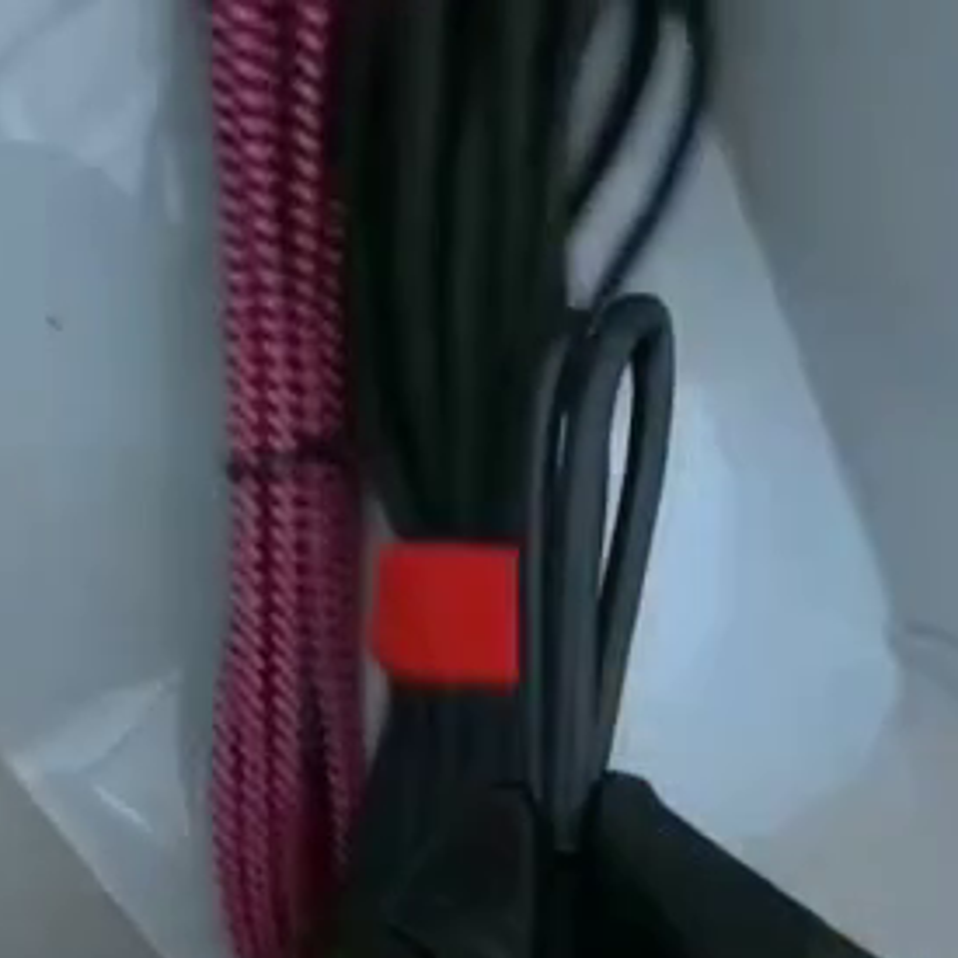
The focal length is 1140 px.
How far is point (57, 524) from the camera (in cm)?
14.0
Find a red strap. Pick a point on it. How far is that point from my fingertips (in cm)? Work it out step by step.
Where the fingertips would meet: pixel (551, 822), depth: about 10.9 cm
Red strap: pixel (447, 586), depth: about 12.9 cm
Forward = object depth - fingertip depth = 12.9 - 10.9 = 2.0 cm
Right of the fingertips: about -1.0 cm
Down from the fingertips: about -2.3 cm
Straight-line distance = sqrt(forward^2 + right^2 + down^2) = sqrt(2.0^2 + (-1.0)^2 + (-2.3)^2) = 3.2 cm
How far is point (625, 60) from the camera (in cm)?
14.0
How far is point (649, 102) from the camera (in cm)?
14.4
